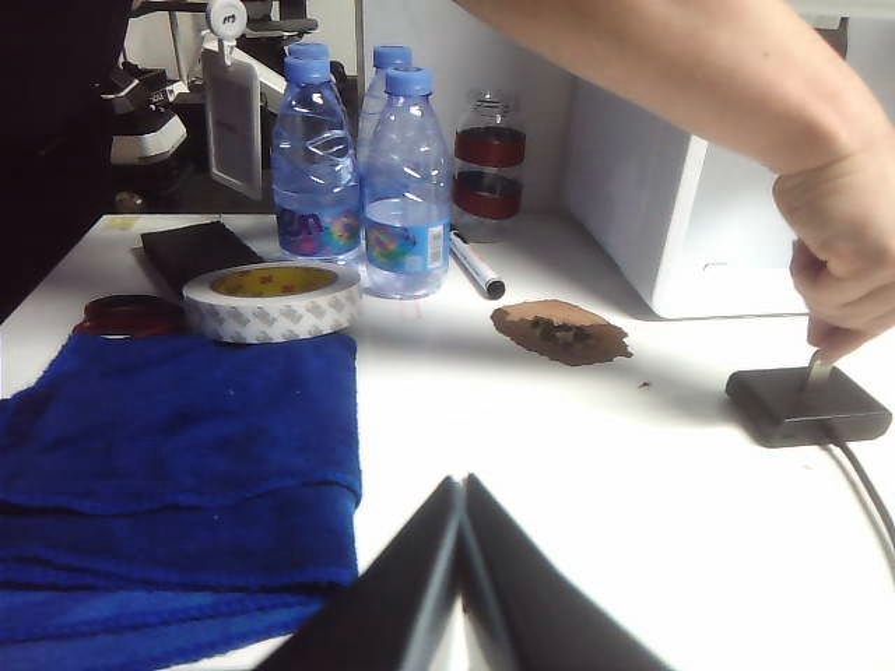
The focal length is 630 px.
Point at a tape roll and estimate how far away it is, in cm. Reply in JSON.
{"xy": [274, 301], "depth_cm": 38.6}
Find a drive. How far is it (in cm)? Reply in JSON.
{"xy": [817, 373], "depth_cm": 35.9}
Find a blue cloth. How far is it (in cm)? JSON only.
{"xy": [167, 474], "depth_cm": 29.1}
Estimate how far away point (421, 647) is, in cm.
6.5
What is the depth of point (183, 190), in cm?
279.3
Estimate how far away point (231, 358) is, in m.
0.372
